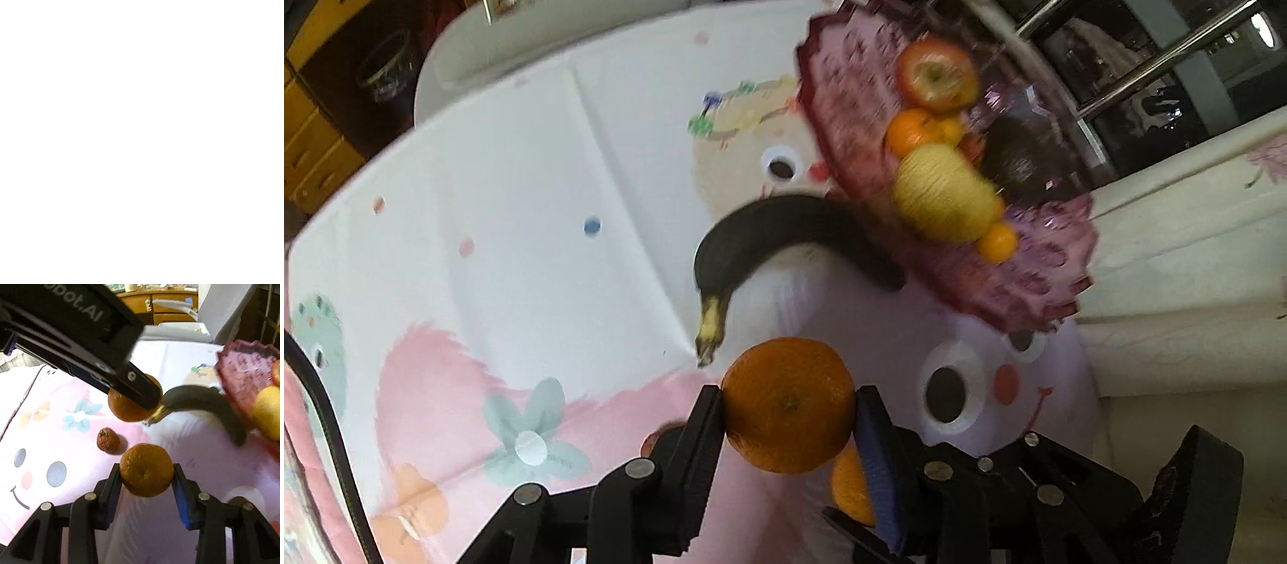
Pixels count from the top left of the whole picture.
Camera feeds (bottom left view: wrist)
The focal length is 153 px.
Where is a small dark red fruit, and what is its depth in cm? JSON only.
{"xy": [108, 441], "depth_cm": 18.5}
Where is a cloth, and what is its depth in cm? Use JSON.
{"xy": [51, 418], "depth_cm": 25.4}
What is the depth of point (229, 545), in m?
0.114
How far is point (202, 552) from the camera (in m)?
0.040
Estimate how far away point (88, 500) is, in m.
0.071
